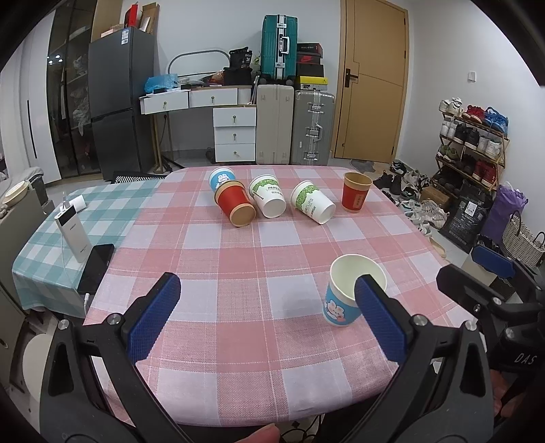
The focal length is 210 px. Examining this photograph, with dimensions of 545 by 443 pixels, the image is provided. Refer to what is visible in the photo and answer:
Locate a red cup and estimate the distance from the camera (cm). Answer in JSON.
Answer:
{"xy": [235, 206], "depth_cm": 40.7}

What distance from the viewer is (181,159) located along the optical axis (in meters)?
2.12

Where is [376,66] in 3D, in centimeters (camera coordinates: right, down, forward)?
(134.1, -183.5, 181.4)

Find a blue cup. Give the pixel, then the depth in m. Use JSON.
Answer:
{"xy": [221, 178], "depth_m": 0.487}

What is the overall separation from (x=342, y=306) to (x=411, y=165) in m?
2.91

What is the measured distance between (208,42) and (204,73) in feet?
1.16

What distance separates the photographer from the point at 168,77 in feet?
4.82

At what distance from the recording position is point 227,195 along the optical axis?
429 mm

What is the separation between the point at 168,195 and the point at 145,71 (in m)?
1.76

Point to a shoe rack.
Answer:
(473,143)

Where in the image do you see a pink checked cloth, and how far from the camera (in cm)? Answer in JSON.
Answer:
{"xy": [238, 259], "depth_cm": 35.6}

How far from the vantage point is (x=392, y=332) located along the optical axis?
64mm

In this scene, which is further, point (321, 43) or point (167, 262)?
point (321, 43)

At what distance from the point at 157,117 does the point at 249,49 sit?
1177 millimetres

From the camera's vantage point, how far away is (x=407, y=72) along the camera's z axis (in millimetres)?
1847

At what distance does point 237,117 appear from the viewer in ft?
5.15

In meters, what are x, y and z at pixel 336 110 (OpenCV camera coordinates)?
(0.802, -1.221, 2.114)

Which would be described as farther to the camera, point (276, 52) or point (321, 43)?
point (321, 43)

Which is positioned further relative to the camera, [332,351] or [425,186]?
[425,186]

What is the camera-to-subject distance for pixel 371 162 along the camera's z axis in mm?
2486

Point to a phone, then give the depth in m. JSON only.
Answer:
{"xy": [95, 266], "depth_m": 0.389}

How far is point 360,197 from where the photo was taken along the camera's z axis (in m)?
0.47

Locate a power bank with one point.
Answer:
(73, 235)
